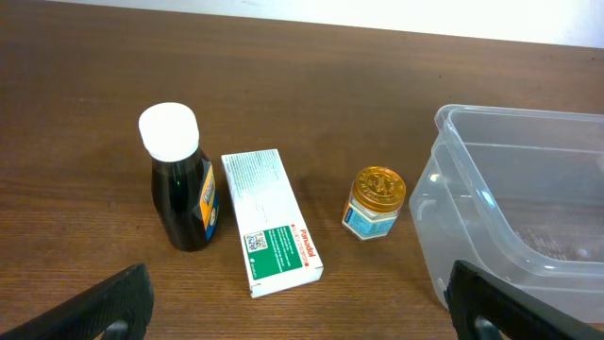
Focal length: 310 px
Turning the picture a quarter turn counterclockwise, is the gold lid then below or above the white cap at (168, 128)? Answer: Above.
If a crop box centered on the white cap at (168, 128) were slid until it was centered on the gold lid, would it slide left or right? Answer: Right.
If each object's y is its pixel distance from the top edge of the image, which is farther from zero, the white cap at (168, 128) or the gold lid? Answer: The gold lid.
